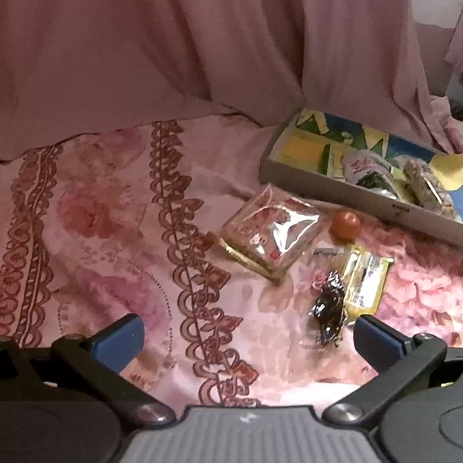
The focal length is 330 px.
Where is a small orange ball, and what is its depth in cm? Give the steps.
Location: (345, 225)
Opposite edges: (331, 223), (360, 233)
Size in the image = √((360 - 331)² + (233 - 223)²) = 31 px
Real size ≈ 3.6 cm
Depth = focal length · real size / size in the image = 330 · 3.6 / 31 = 38.3 cm
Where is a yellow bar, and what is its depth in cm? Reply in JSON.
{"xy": [367, 282], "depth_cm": 31.8}
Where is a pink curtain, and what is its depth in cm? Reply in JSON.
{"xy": [158, 18], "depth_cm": 46.2}
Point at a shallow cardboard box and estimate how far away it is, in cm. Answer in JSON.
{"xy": [376, 196], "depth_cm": 37.7}
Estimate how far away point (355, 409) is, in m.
0.062
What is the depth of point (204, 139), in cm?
46.6
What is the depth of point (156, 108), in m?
0.501
